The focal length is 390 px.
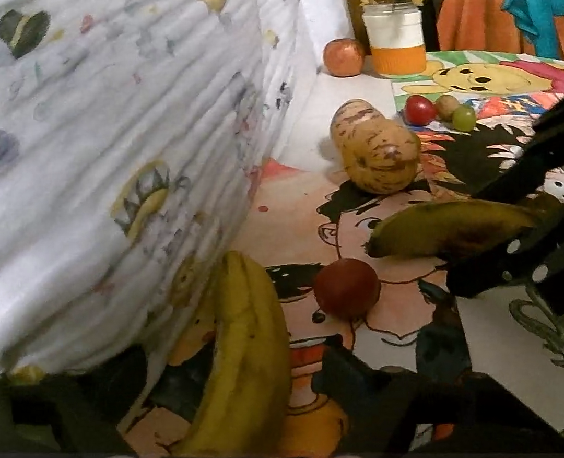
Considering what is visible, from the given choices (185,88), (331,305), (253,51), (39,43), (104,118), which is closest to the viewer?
(39,43)

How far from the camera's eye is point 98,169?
107mm

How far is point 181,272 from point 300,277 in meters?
0.087

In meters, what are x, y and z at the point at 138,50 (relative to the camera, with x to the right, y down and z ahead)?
(-0.051, -0.067, 0.125)

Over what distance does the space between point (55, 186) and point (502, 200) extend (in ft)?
0.703

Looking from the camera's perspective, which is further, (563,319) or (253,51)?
(253,51)

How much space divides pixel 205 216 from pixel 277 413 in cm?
9.0

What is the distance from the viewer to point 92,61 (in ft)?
0.338

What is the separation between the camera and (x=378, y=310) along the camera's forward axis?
0.618 ft

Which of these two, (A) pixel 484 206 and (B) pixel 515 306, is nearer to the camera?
(B) pixel 515 306

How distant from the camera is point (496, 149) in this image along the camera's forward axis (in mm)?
298

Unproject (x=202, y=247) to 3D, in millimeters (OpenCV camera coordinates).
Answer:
(-35, 8, 170)

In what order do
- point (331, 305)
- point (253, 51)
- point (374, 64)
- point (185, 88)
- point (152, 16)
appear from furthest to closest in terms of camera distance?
1. point (374, 64)
2. point (253, 51)
3. point (331, 305)
4. point (185, 88)
5. point (152, 16)

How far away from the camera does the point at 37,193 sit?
8.6 centimetres

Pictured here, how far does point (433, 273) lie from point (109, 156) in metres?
0.170

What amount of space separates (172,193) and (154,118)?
0.030 meters

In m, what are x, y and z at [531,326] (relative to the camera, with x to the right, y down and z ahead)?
(0.119, 0.042, 0.151)

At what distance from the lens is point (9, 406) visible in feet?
0.207

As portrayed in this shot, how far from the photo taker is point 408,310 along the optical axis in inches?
7.24

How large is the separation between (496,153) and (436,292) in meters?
0.178

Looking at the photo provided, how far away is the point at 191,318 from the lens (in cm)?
19.3

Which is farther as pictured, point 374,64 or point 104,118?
point 374,64

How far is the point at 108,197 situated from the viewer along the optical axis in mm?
111
